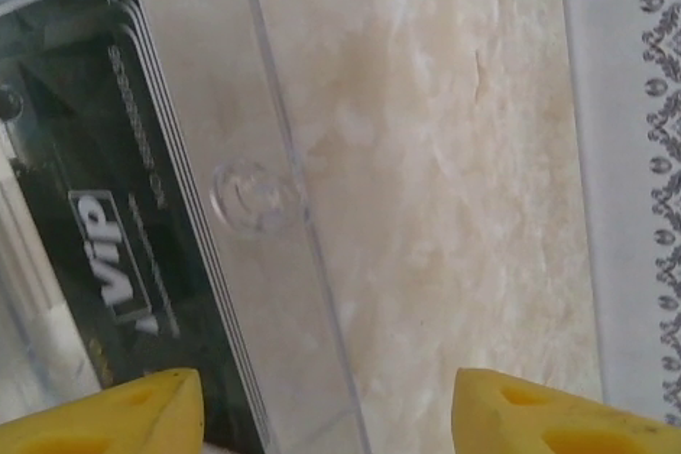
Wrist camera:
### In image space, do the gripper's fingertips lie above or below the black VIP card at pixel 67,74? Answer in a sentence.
The gripper's fingertips appear below the black VIP card at pixel 67,74 in the picture.

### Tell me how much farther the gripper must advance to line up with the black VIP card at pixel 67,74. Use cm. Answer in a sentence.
Counting only the direction the gripper points, the black VIP card at pixel 67,74 is ahead of the jaw tips by 2.6 cm.

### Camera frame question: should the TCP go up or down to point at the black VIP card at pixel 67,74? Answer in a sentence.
Aiming the end effector at the black VIP card at pixel 67,74 requires, in the camera image, a move up.

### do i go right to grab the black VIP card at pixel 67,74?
no

